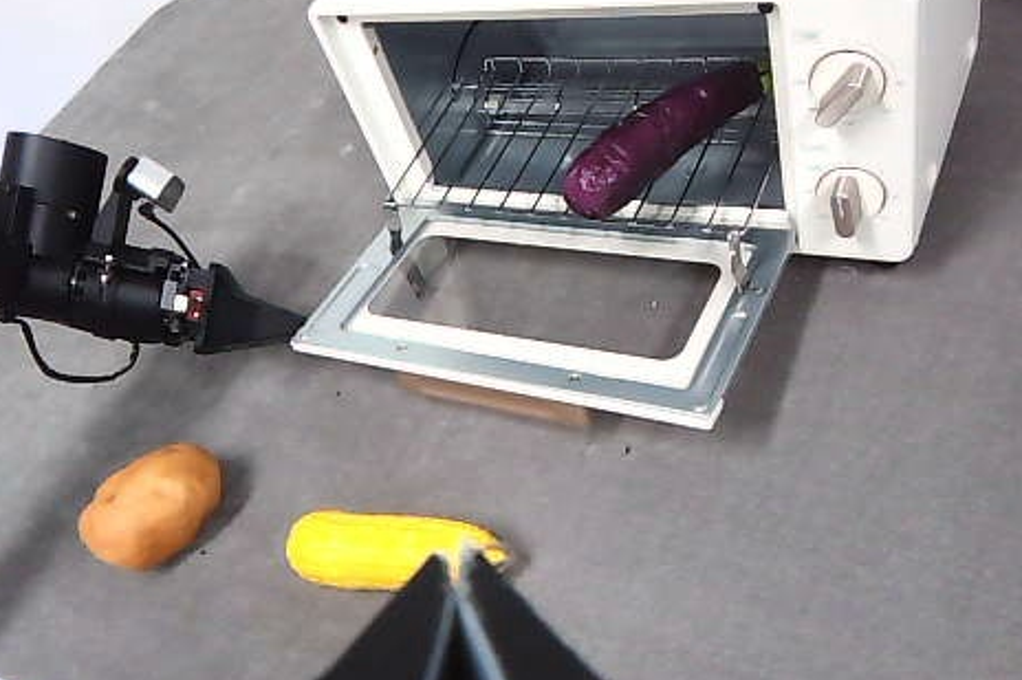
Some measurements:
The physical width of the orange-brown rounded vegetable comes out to 9 cm.
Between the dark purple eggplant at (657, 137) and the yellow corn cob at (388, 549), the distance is 28 cm.
